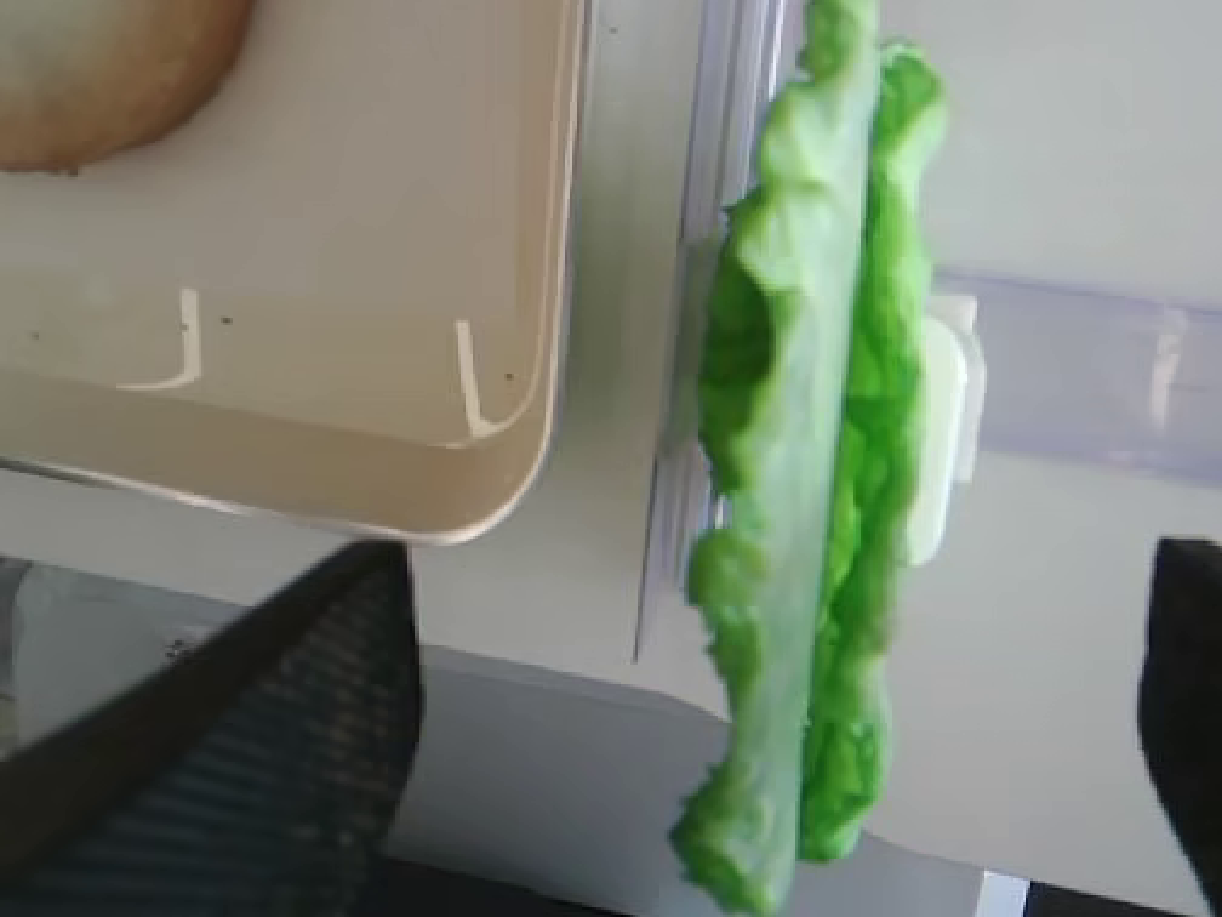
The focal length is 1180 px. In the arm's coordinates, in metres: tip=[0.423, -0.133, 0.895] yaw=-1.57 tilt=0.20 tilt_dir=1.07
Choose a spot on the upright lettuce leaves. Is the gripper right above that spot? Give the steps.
Upright lettuce leaves: pixel (811, 459)
Where the gripper would land: (778, 618)
Error right in the picture: about 0.004 m
Error up in the picture: about 0.019 m
Picture right, in the arm's axes = (cos(yaw), sin(yaw)) = (cos(-1.57), sin(-1.57)) = (0.001, -1.000)
Picture up, in the arm's axes = (-sin(yaw), cos(yaw)) = (1.000, 0.001)
Move = error right * picture right + error up * picture up = 0.004 * (0.001, -1.000) + 0.019 * (1.000, 0.001) = (0.019, -0.004) m
New position = tip + move = (0.423, -0.133) + (0.019, -0.004) = (0.442, -0.137) m
Length of the move = sqrt(0.019^2 + (-0.004)^2) = 0.019 m
Lined up (within 0.02 m)? 0.019 < 0.02, so yes
